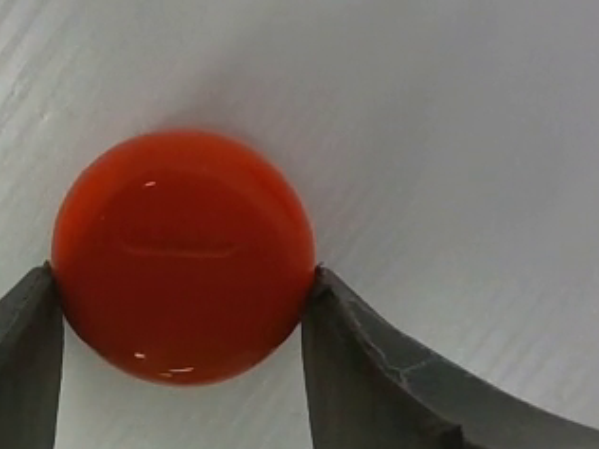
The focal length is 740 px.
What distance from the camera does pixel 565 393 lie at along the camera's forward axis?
16.9 cm

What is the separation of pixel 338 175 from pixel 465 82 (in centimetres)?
3.1

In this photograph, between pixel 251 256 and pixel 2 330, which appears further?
pixel 251 256

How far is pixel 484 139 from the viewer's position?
154mm

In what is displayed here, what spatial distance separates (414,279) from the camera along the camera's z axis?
15.9 centimetres

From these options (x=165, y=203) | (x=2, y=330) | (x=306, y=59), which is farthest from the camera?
(x=306, y=59)

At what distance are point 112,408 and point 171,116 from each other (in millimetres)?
63

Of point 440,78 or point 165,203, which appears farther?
point 440,78

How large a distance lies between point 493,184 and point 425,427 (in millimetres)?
90

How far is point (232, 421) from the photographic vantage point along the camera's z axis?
160 millimetres

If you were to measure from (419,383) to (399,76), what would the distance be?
0.075 metres

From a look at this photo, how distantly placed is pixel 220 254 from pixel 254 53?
0.042 metres

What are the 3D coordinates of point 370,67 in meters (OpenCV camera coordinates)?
(0.014, -0.031, 0.148)

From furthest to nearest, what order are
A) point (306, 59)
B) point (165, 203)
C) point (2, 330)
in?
point (306, 59) > point (165, 203) > point (2, 330)

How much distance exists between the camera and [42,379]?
0.111 metres

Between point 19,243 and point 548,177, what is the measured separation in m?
0.108

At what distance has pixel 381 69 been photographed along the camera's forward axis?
148 mm

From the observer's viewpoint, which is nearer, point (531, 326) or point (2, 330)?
point (2, 330)

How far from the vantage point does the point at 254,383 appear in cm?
15.8

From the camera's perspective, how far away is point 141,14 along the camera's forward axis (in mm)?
139

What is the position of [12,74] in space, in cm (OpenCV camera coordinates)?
(-5.6, -2.9, 13.8)

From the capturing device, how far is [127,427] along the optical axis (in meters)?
0.157

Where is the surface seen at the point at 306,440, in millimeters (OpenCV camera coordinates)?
(1, 47, 163)
